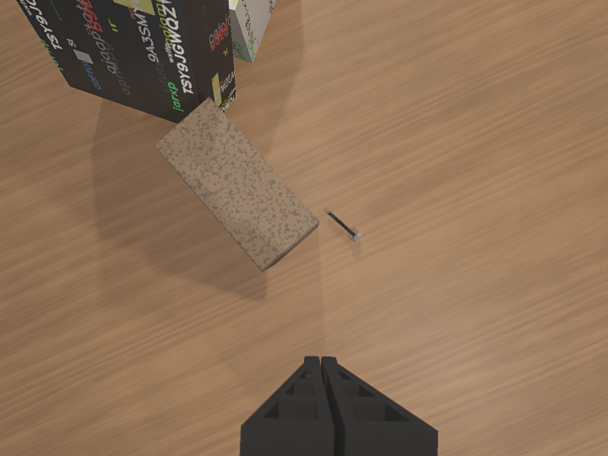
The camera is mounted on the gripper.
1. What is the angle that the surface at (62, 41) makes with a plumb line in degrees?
28
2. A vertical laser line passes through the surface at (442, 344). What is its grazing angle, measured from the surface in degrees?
90
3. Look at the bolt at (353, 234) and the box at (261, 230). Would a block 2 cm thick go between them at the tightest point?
Nope.
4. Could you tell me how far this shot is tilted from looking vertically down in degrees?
3
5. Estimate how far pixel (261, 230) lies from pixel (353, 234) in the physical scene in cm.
7
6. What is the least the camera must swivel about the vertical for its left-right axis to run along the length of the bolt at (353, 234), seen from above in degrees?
41
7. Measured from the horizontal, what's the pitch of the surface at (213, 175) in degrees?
0
